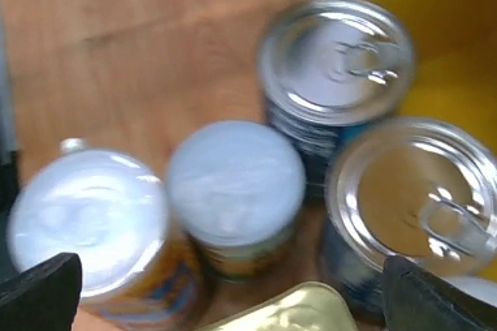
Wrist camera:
the tall can at column 337, row 57 lateral displacement from the jaws (cm; count left as positive) = -5.3
the silver-topped can at column 418, row 192 separation from fingertips (cm) = 12.8
fingers to the tall can at column 337, row 57 forward along the gripper's pointing direction (cm) = 15.6
